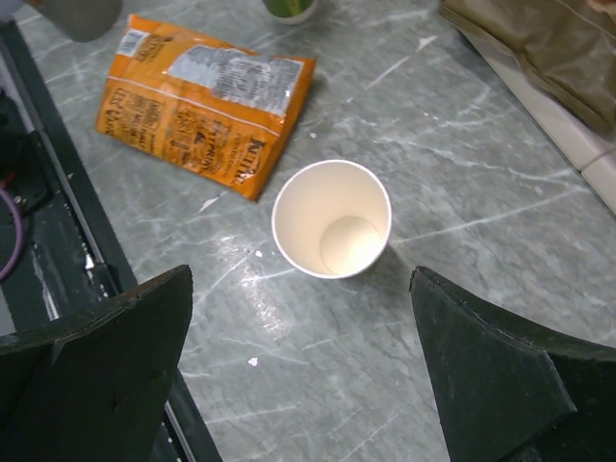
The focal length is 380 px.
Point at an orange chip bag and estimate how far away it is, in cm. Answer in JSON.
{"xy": [213, 106], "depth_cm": 41.9}
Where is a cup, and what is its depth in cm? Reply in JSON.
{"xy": [332, 209], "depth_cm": 35.4}
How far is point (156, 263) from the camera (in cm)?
42.2
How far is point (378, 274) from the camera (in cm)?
36.2
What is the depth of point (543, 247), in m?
0.335
